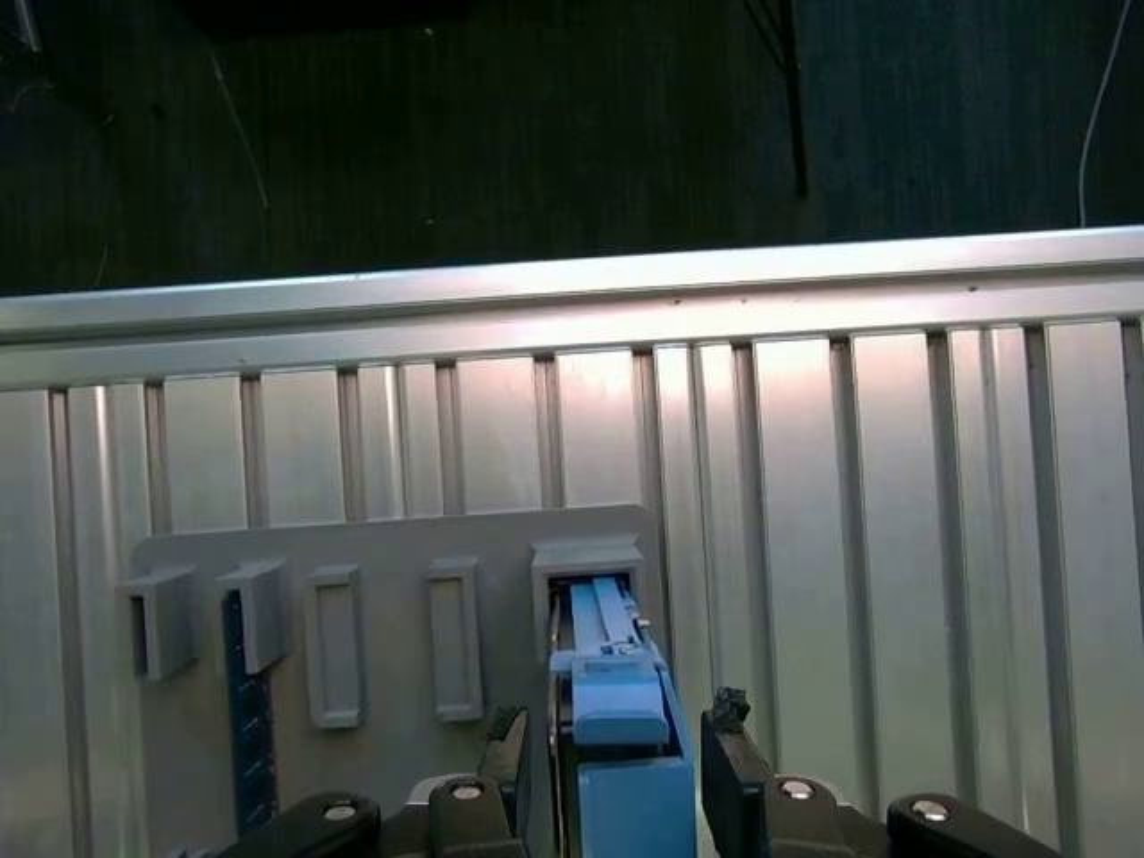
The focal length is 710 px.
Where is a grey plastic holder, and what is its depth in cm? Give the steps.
Pixel: (161, 597)
Opposite edges: (156, 571), (174, 673)
Apparent size = sqrt((174 - 156)^2 + (673 - 571)^2) = 104 px
Real size: about 3.8 cm
Distance = focal length * real size / apparent size = 710 * 3.8 / 104 = 25.9 cm
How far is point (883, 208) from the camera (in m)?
1.091
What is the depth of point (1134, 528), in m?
0.282
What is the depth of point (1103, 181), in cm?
109.8
